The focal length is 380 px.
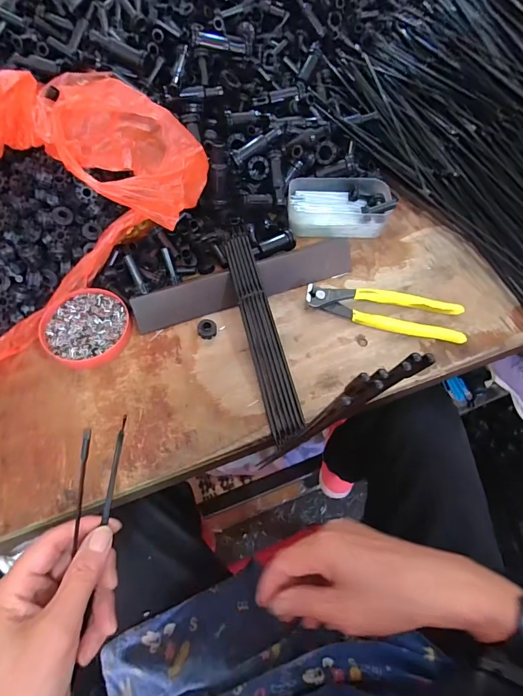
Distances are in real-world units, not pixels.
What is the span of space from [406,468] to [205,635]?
0.903ft

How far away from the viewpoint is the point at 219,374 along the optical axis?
1.206ft

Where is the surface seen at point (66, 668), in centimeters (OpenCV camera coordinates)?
(-11.0, 18.1, 21.4)

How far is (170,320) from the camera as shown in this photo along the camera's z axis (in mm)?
384

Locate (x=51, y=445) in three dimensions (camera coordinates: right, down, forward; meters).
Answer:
(-0.181, 0.084, 0.325)

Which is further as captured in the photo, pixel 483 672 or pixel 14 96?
pixel 14 96

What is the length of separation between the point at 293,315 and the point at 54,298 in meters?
0.24

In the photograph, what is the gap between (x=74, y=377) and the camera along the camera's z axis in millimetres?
355

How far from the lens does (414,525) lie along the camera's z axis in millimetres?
424

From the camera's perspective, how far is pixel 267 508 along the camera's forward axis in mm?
1012

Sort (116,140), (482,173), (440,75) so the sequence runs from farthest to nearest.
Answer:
1. (440,75)
2. (482,173)
3. (116,140)

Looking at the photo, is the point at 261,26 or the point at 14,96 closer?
the point at 14,96

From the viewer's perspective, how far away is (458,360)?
386 mm

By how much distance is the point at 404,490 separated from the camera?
1.448ft

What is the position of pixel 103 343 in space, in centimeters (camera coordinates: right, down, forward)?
(-15.2, -0.4, 36.4)

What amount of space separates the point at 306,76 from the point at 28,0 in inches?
13.13

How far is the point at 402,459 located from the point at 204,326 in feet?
0.93

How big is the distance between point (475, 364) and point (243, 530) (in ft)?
2.62

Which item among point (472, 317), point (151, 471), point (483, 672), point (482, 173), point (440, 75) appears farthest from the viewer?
point (440, 75)

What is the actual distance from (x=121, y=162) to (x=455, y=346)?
37.8cm

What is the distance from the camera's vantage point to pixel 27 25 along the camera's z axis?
1.416 feet

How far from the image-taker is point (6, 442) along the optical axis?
0.33m

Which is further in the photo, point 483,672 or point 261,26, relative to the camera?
point 261,26
